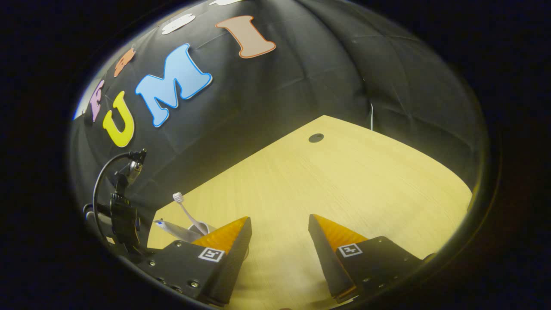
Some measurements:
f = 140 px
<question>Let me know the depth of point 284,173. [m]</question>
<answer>The distance from the camera to point 284,173 is 0.379 meters.</answer>
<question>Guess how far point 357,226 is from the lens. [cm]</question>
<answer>The camera is separated from point 357,226 by 18.2 centimeters.</answer>
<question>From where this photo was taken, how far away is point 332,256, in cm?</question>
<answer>The depth of point 332,256 is 7.3 centimeters.</answer>
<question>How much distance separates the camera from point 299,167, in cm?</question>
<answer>The estimated depth of point 299,167 from the camera is 37.0 centimeters.</answer>
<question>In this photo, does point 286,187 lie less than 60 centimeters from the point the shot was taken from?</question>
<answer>yes</answer>
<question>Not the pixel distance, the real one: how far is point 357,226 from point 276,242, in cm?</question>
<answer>Going straight from point 357,226 to point 276,242 covers 14.6 centimeters.</answer>
